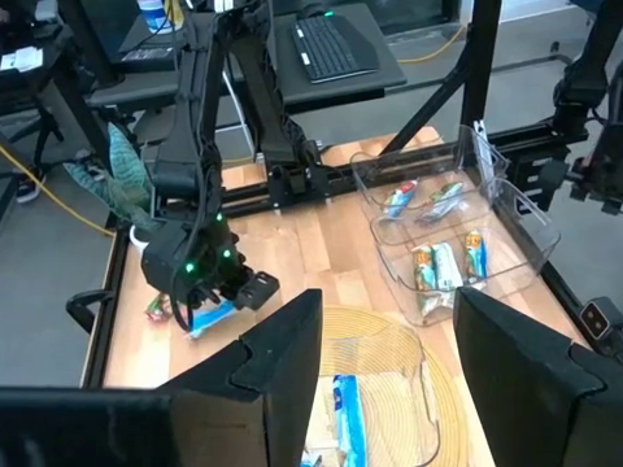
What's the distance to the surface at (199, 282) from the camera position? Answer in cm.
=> It's roughly 55.5cm from the lens.
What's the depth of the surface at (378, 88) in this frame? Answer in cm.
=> It's 110.1cm away.
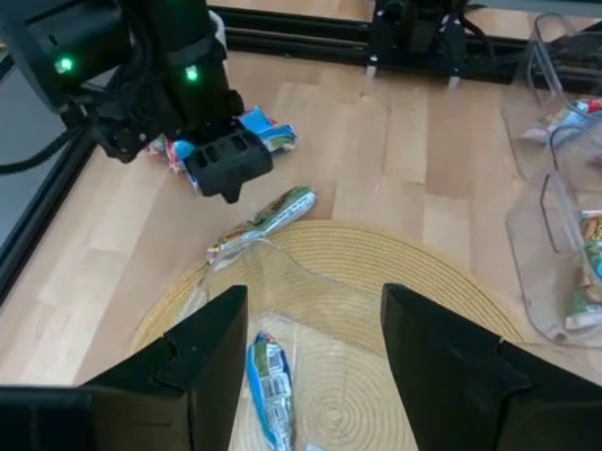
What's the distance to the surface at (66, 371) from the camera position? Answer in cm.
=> It's roughly 34.5cm from the lens.
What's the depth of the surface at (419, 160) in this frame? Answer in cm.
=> It's 50.6cm away.
